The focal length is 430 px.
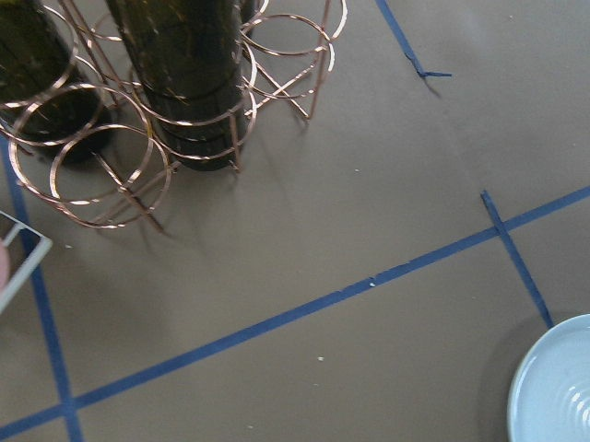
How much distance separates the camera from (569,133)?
0.443 metres

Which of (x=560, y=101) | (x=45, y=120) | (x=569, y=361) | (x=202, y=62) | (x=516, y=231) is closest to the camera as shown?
(x=202, y=62)

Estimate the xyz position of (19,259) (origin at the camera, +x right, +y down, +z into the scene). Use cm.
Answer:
(-22.3, 2.9, 34.6)

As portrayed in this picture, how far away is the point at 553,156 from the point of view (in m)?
0.434

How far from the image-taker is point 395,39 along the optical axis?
1.488 feet

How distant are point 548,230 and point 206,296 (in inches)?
12.92

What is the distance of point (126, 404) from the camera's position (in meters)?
0.339

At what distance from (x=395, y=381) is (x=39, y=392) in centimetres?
28.6

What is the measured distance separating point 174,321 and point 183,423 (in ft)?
0.260

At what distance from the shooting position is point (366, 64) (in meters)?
0.442

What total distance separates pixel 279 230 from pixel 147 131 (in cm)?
14.3

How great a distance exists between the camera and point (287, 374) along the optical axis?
0.356m

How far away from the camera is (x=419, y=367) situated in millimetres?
367

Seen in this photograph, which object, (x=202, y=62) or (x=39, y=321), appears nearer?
(x=202, y=62)

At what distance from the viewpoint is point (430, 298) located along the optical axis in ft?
1.258

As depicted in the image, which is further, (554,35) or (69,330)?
(554,35)

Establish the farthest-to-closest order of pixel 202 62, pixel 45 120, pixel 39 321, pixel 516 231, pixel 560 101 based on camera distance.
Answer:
pixel 560 101
pixel 516 231
pixel 39 321
pixel 45 120
pixel 202 62

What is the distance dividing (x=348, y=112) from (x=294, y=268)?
0.166 m

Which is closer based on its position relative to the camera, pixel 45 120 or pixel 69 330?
pixel 45 120

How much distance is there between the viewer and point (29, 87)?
0.297m

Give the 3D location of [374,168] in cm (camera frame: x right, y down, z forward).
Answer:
(7.6, -5.3, 41.2)

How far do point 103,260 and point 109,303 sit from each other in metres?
0.037

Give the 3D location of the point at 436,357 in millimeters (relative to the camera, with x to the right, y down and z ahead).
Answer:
(122, 116, 370)
